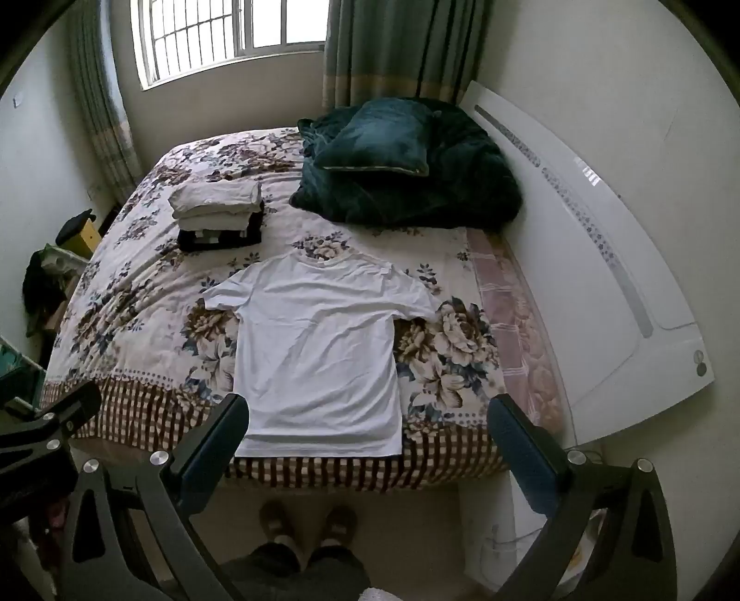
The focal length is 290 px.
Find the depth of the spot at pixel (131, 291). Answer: I'd say 78.4 centimetres.
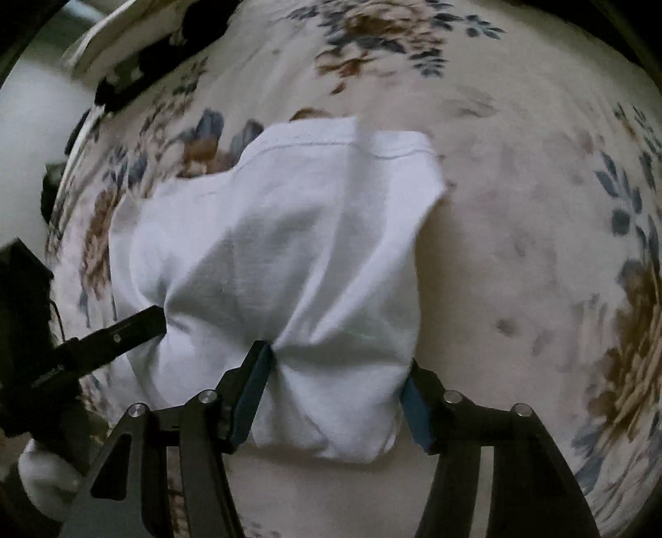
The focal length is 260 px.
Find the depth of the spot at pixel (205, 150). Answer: I'd say 20.2 centimetres.
